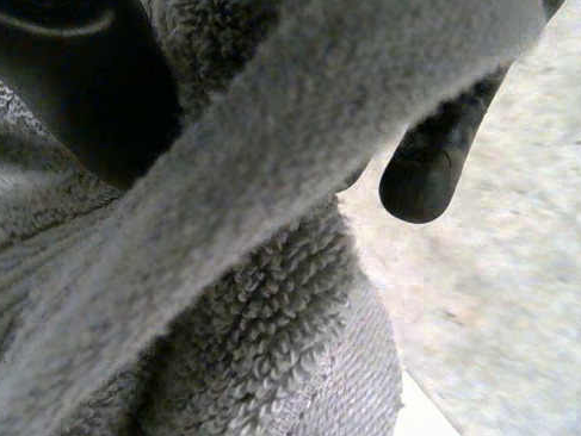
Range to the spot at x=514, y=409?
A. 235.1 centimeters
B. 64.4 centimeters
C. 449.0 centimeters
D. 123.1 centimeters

B

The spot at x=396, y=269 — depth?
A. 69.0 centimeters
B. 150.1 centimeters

A

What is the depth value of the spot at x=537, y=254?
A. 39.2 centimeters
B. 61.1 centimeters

B

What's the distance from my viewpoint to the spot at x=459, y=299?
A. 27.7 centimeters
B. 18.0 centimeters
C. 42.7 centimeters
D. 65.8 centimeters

D

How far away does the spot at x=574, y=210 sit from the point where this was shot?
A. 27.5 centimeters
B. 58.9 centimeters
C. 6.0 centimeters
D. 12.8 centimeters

B

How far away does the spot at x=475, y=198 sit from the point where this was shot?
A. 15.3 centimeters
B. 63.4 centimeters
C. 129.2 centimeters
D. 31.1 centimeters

B

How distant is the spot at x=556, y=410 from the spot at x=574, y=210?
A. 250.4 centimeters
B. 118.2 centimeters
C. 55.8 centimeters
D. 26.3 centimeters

D

